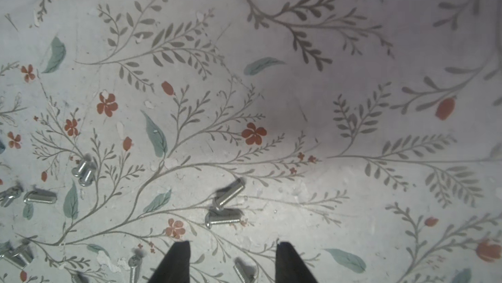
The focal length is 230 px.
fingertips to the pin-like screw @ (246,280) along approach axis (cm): 3.6
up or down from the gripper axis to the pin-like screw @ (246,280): down
